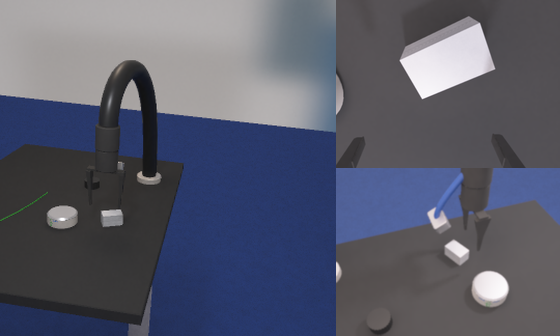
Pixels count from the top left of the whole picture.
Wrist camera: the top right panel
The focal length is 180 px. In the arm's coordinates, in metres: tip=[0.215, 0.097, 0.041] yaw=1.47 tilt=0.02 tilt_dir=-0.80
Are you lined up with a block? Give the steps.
Block: at (447, 57)
Where the gripper would land: (428, 84)
Error right in the picture ≈ 0.014 m
Error up in the picture ≈ 0.039 m
Picture right, in the arm's axes = (cos(yaw), sin(yaw)) = (cos(1.47), sin(1.47)) = (0.101, 0.995)
Picture up, in the arm's axes = (-sin(yaw), cos(yaw)) = (-0.995, 0.101)
Move = error right × picture right + error up × picture up = 0.014 × (0.101, 0.995) + 0.039 × (-0.995, 0.101) = (-0.037, 0.018) m
Goal = tip + move = (0.215, 0.097) + (-0.037, 0.018) = (0.178, 0.115) m
Length of the move = √((-0.037)² + 0.018²) = 0.041 m
Lined up (within 0.02 m)? 0.041 ≥ 0.02, so no
